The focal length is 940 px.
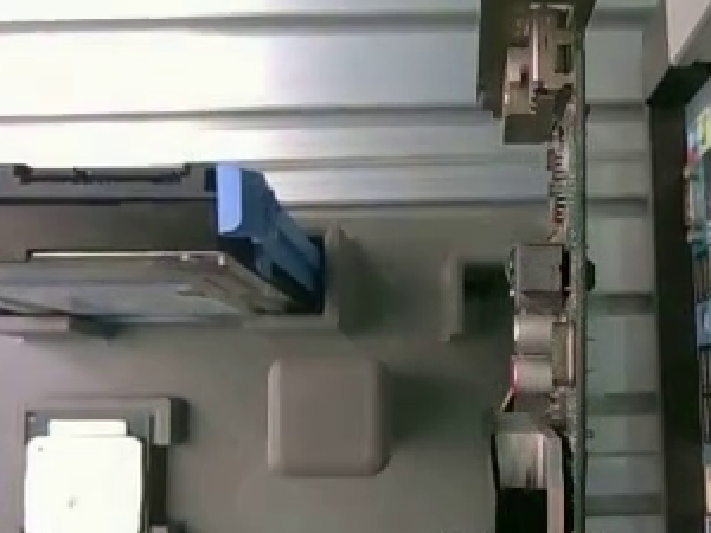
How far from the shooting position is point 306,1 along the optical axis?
15.72 inches

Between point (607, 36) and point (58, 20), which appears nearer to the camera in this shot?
point (607, 36)

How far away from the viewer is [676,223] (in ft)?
1.15

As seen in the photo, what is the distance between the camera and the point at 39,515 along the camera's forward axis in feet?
1.17

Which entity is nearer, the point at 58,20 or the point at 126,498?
the point at 126,498

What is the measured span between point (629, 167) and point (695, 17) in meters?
0.09

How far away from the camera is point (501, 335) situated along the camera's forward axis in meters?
0.36

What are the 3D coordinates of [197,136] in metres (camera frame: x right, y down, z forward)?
(-0.063, -0.053, 0.396)

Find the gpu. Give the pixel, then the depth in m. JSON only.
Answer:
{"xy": [569, 264], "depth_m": 0.147}

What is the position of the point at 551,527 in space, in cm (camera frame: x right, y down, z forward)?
(2.9, 3.8, 13.4)

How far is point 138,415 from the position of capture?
1.189 feet

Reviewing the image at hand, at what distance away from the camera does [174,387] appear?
0.37 m

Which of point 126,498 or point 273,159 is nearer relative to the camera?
point 126,498

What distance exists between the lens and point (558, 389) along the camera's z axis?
0.14 metres

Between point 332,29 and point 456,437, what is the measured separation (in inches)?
6.91

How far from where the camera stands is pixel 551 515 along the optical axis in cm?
13.4

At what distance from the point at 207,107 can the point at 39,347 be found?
11.6 centimetres

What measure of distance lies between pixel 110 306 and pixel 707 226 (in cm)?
21.0
